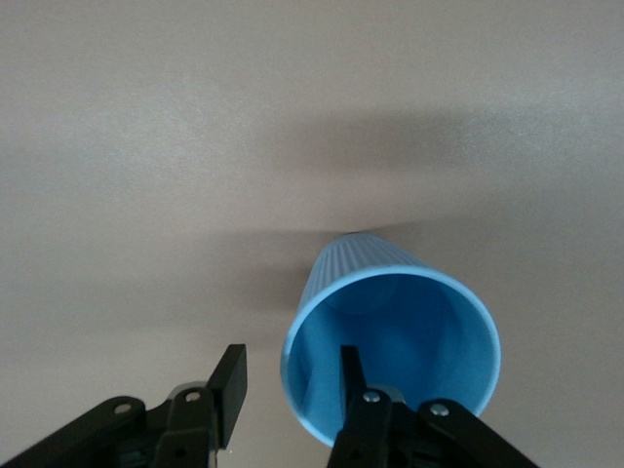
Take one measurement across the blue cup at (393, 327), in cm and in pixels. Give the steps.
Actual size ≈ 7.4 cm
Edge pixels: (281, 351), (487, 309)
Size in pixels = √((487 - 281)² + (351 - 309)²) = 210 px
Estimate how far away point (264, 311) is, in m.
0.24
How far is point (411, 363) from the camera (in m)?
0.19
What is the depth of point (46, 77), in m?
0.20
